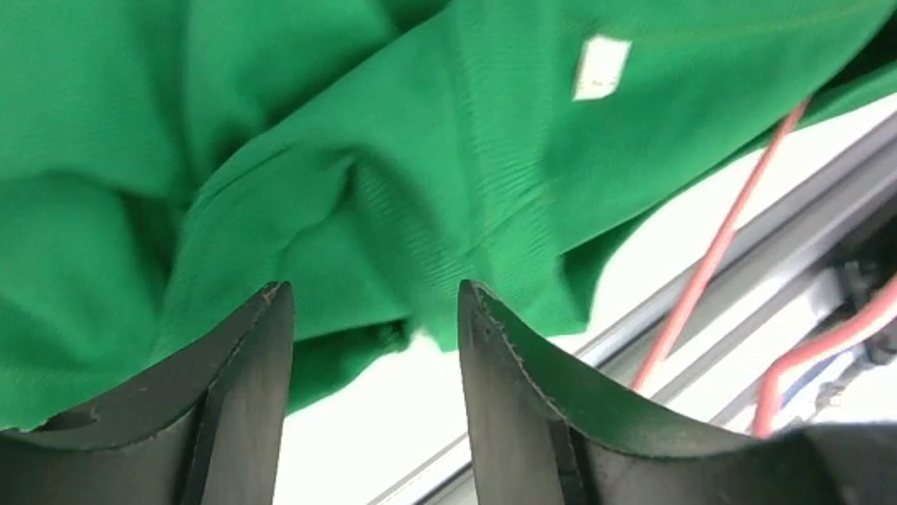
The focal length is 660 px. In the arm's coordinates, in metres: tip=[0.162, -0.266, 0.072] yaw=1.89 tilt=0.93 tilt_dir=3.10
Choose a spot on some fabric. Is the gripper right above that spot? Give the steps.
Fabric: pixel (175, 61)
Where the gripper would land: (345, 290)
Error right in the image ~ -0.040 m
Error up in the image ~ 0.054 m
Image right, in the arm's axes = (cos(yaw), sin(yaw)) = (cos(1.89), sin(1.89)) = (-0.314, 0.949)
Image up, in the arm's axes = (-sin(yaw), cos(yaw)) = (-0.949, -0.314)
Move = error right * image right + error up * image up = -0.040 * (-0.314, 0.949) + 0.054 * (-0.949, -0.314) = (-0.039, -0.055) m
Target = tip + move = (0.162, -0.266) + (-0.039, -0.055) = (0.123, -0.321) m
Length of the move = sqrt((-0.039)**2 + (-0.055)**2) = 0.067 m
Lined up (within 0.02 m)? 0.067 >= 0.02, so no
